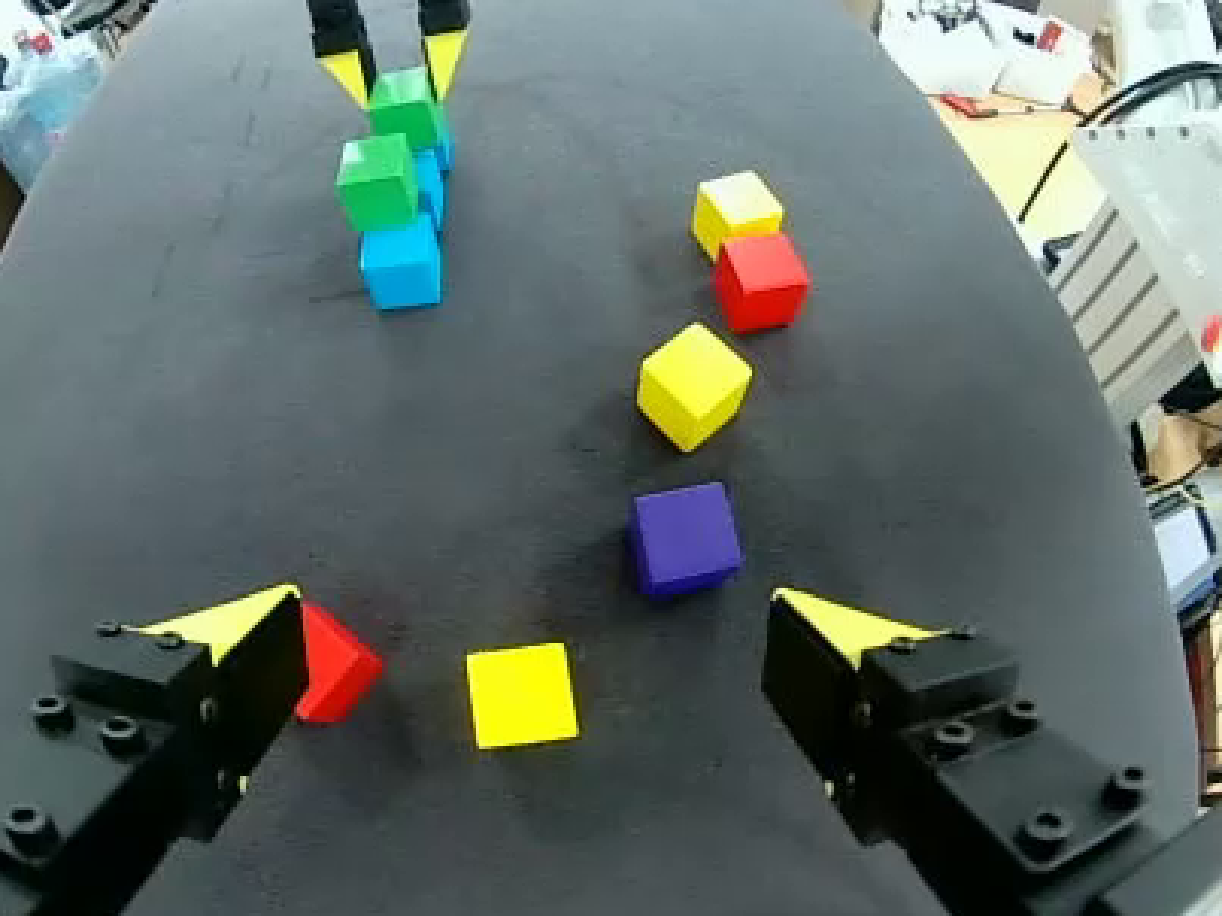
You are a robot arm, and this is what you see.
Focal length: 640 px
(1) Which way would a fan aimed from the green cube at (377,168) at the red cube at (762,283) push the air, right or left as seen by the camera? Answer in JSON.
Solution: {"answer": "right"}
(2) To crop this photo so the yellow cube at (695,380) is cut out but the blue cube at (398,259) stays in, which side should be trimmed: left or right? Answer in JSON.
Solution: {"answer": "right"}
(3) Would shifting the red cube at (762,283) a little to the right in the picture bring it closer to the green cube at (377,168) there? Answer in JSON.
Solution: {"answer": "no"}
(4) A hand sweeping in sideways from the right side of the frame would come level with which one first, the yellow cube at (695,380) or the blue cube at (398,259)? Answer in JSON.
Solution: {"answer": "the yellow cube"}
